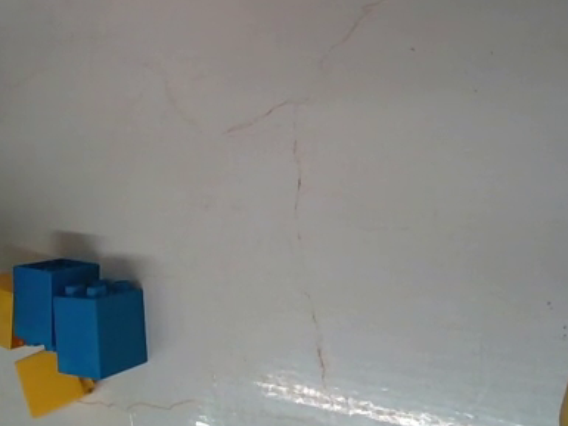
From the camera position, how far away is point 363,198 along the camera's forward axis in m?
0.233

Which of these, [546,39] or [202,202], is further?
[202,202]

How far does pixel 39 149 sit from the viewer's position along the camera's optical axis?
337 mm

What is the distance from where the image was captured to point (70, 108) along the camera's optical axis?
32.1cm

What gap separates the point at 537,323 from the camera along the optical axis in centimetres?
20.2

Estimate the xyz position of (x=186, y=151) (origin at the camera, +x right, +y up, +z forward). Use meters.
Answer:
(-0.047, 0.030, 0.278)

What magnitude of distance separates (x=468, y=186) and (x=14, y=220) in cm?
27.4

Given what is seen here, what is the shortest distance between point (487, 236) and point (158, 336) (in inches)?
6.70

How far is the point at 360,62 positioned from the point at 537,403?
14.0 cm

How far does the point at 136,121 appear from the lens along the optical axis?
0.968 feet

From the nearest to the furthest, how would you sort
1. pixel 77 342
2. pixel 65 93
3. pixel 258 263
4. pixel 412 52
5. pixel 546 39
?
pixel 546 39 → pixel 412 52 → pixel 258 263 → pixel 77 342 → pixel 65 93

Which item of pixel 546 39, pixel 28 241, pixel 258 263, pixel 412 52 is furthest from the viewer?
pixel 28 241

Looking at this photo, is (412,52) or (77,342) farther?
(77,342)

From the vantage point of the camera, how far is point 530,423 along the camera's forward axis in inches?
8.10

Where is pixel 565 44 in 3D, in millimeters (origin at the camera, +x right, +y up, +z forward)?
(94, 56, 192)

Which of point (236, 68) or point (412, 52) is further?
point (236, 68)

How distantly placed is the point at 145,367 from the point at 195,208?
0.091 m

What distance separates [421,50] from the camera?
0.712 ft

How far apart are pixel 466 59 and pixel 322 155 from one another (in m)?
0.068

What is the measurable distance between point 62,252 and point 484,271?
232mm

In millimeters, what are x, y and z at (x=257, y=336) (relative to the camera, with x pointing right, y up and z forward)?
(-12, -56, 264)

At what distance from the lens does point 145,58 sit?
0.951 ft

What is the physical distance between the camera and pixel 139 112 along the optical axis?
11.56 inches
